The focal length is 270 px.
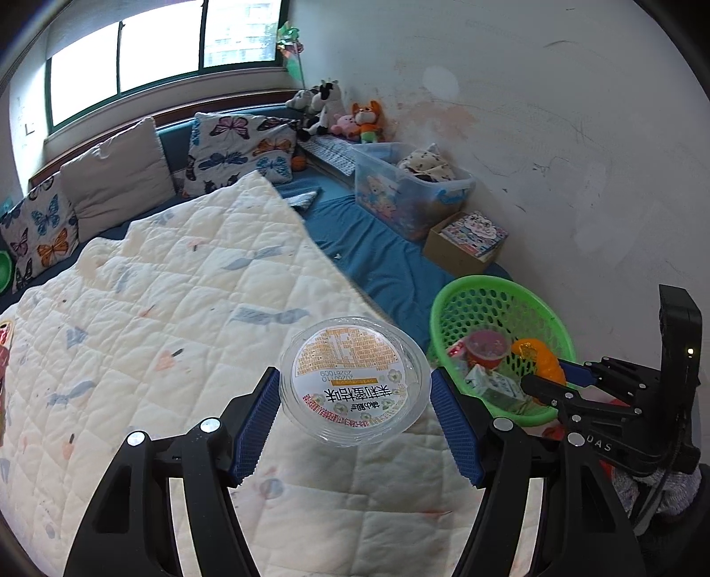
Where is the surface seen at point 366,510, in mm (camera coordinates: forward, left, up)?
(169, -9, -163)

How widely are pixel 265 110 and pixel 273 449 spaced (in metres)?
1.655

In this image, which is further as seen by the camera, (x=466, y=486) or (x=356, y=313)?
(x=356, y=313)

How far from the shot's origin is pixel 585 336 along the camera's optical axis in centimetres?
71.4

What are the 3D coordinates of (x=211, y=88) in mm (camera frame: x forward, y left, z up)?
(1299, 1018, 1521)

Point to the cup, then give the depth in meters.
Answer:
(353, 382), 0.117 meters

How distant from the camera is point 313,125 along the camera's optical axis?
125.3cm

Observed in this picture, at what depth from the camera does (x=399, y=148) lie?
3.506ft

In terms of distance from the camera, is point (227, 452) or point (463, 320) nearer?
point (227, 452)

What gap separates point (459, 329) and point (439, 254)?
0.411 metres

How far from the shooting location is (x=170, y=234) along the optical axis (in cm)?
36.1

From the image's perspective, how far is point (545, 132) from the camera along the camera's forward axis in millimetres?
584

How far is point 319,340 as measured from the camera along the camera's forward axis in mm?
131

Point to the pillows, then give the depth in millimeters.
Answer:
[240, 153], 1145 millimeters

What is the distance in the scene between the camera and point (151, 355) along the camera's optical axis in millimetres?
231

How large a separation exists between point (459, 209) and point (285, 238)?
0.819 m

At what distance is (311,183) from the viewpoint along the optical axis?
48.02 inches

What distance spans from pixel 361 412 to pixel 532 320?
455 mm

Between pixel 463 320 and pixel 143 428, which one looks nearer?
pixel 143 428
